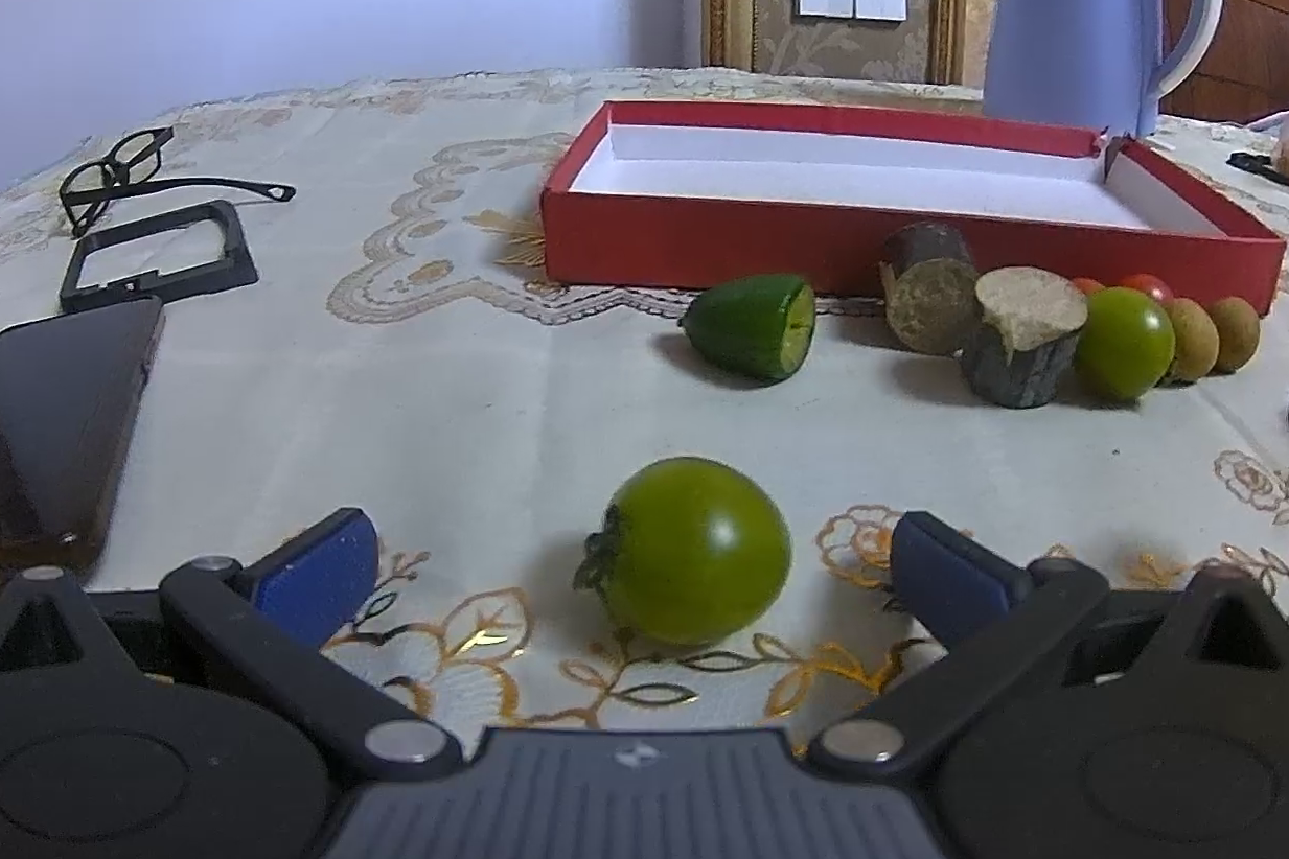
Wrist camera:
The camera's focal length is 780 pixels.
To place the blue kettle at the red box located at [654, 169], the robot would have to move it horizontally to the left in the image.
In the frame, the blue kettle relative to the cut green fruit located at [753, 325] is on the right.
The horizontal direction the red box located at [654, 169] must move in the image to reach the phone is left.
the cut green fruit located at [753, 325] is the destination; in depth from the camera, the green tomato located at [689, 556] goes farther
